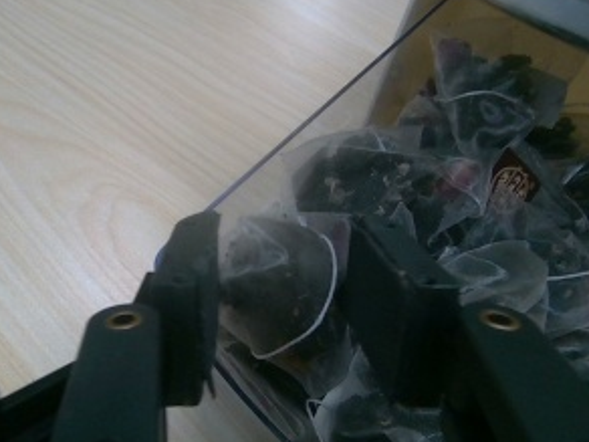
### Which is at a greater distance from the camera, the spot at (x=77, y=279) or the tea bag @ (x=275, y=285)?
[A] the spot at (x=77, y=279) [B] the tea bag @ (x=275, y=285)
A

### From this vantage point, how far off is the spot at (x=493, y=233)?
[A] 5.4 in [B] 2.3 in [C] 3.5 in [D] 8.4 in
A

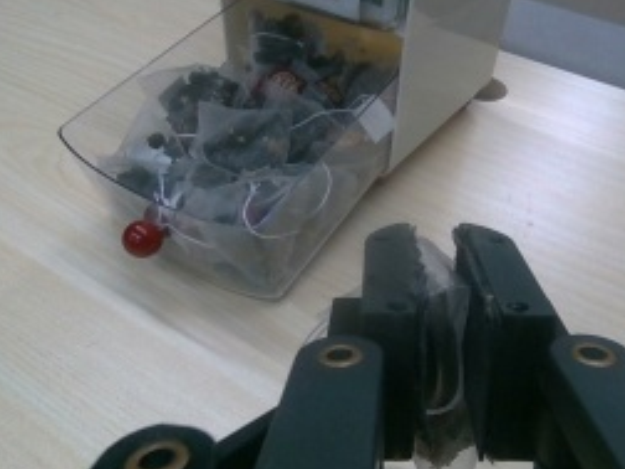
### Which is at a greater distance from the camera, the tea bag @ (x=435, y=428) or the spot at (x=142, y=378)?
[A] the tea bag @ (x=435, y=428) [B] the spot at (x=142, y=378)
B

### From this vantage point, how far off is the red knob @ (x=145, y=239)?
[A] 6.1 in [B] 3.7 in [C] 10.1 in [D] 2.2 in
C

